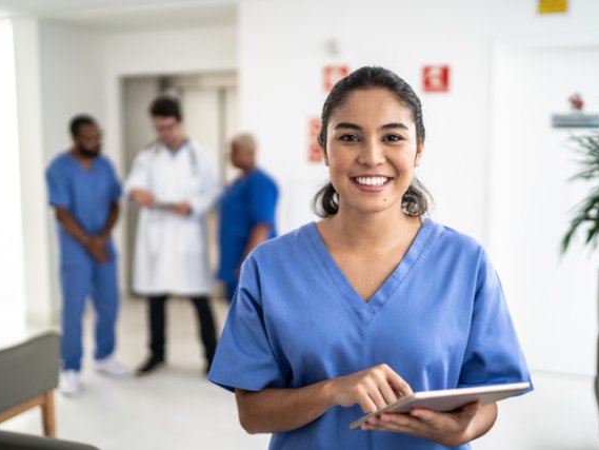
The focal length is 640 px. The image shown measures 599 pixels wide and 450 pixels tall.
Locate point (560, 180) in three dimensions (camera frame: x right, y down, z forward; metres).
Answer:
(1.39, -0.23, 3.41)

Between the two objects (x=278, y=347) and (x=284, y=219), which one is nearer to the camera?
(x=278, y=347)

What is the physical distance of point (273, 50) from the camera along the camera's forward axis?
3.74 metres

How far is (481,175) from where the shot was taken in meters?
3.41

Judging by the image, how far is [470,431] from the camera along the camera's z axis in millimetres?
1066

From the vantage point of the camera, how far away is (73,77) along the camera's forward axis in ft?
15.2

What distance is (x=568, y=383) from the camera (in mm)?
3344

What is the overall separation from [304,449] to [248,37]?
3.08 meters

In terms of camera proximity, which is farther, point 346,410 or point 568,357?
point 568,357

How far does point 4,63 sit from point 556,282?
9.56 ft

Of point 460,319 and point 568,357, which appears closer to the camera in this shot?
point 460,319

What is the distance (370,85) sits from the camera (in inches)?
42.3

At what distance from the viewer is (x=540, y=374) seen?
3.48 m

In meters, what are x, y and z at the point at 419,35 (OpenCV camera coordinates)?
(0.64, -1.01, 3.42)

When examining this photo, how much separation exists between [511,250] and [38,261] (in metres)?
3.15

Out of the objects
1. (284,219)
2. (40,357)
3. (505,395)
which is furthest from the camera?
(284,219)

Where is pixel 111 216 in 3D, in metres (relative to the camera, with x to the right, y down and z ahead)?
(-1.01, -0.05, 3.43)

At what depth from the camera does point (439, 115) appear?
3.44 metres

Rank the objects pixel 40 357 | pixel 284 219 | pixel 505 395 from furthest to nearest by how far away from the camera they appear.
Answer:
1. pixel 284 219
2. pixel 40 357
3. pixel 505 395

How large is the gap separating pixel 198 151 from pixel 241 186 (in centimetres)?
39

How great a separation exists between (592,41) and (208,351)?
250 centimetres

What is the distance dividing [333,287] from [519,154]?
264 centimetres

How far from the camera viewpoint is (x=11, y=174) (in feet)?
7.14
